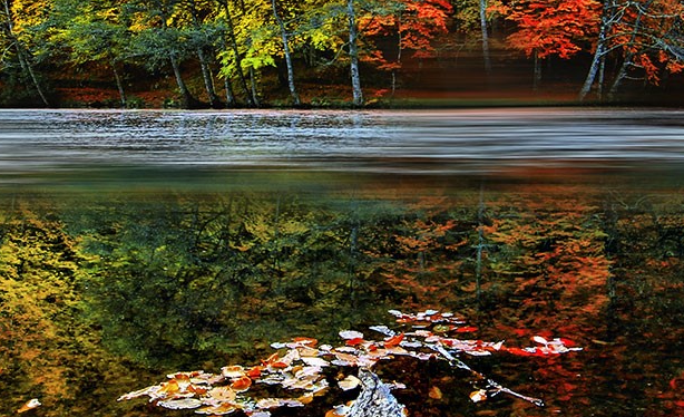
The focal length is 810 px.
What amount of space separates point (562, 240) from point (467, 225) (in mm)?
845

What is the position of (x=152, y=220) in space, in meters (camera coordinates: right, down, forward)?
(-1.55, 0.08, 6.75)

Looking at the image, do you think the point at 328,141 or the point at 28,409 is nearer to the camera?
the point at 28,409

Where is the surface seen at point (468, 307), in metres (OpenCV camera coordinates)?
(0.62, 0.47, 3.96)

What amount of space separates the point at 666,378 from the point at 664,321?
0.72 m

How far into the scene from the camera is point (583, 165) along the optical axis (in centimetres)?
1104

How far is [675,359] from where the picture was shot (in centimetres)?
317

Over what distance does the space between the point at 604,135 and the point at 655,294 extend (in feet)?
44.5

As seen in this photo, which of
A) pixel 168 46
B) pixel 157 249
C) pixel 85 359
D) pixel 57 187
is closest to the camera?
pixel 85 359

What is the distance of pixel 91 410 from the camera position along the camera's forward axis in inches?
111

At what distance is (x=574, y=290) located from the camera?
4.22m

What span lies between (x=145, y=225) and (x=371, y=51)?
24.1 m

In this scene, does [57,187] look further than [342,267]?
Yes

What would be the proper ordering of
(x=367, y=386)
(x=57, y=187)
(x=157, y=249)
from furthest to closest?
(x=57, y=187), (x=157, y=249), (x=367, y=386)

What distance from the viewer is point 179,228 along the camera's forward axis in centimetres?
636

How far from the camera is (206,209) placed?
7.35 m

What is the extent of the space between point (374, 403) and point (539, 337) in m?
1.22

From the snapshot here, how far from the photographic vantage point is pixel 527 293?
4190mm

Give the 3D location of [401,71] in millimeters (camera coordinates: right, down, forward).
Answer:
(2401, -5467, 31610)

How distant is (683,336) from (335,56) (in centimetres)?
2827

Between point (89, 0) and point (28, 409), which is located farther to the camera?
point (89, 0)

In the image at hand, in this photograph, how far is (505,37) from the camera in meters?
32.4

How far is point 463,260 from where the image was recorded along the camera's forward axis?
498cm
